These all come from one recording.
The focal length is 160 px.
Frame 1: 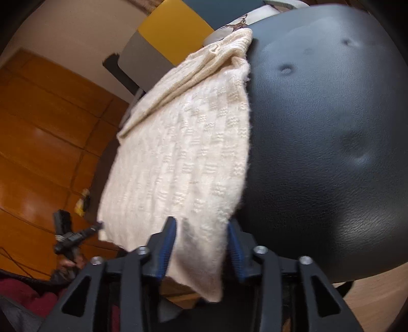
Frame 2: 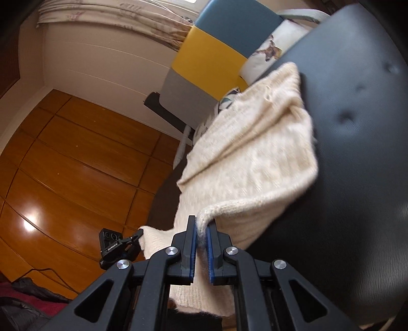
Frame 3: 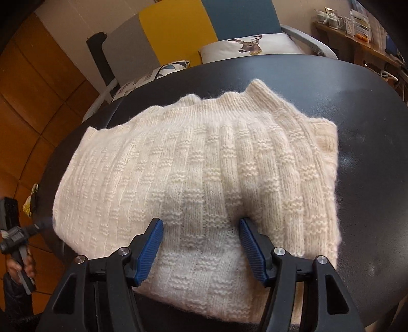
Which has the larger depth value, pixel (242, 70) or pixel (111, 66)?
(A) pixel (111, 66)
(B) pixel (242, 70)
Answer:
A
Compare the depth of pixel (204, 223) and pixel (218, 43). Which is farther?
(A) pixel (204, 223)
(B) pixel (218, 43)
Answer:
B
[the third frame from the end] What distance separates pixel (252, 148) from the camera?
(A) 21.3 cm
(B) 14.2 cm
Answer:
B
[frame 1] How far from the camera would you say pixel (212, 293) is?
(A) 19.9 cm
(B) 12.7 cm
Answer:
B
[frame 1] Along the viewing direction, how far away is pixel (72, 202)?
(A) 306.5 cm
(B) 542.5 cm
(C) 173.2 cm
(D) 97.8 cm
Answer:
D
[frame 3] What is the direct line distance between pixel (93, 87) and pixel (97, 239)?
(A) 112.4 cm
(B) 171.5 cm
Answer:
B
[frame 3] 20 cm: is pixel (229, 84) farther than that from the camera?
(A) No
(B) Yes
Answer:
B
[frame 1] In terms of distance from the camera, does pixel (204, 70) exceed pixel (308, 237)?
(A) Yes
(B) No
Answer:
A
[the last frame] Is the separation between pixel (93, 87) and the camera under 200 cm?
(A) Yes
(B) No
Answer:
A
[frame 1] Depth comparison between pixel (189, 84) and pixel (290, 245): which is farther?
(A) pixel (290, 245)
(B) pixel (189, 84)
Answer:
B
